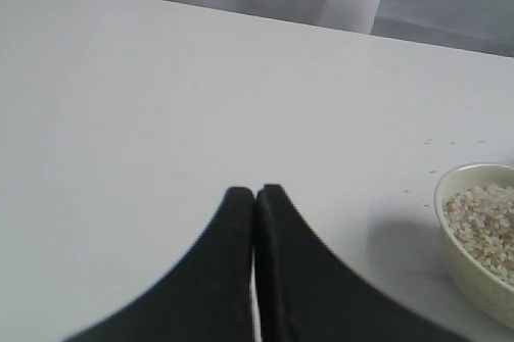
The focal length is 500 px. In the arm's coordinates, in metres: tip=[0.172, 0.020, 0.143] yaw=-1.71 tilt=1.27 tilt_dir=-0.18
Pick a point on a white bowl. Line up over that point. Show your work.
White bowl: at (482, 279)
Going straight down, the gripper lands: below the image
Offset right in the image ≈ 0.145 m
Offset up in the image ≈ 0.090 m
Image right, in the arm's axes = (cos(yaw), sin(yaw)) = (cos(-1.71), sin(-1.71)) = (-0.139, -0.990)
Image up, in the arm's axes = (-sin(yaw), cos(yaw)) = (0.990, -0.139)
Move = offset right × image right + offset up × image up = 0.145 × (-0.139, -0.990) + 0.090 × (0.990, -0.139) = (0.069, -0.156) m
Target = tip + move = (0.172, 0.020) + (0.069, -0.156) = (0.241, -0.136) m
Length of the move = √(0.069² + (-0.156)²) = 0.171 m
Lined up before the move (within 0.02 m)? 0.171 ≥ 0.02, so no
